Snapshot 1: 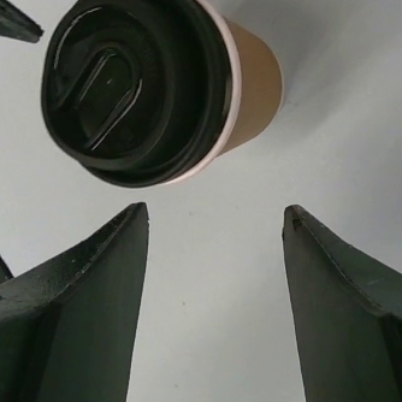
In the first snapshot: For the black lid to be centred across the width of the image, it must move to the right.
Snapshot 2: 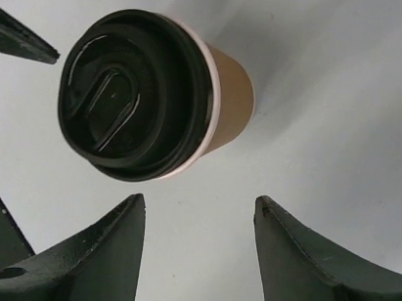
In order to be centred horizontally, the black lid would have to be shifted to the right.
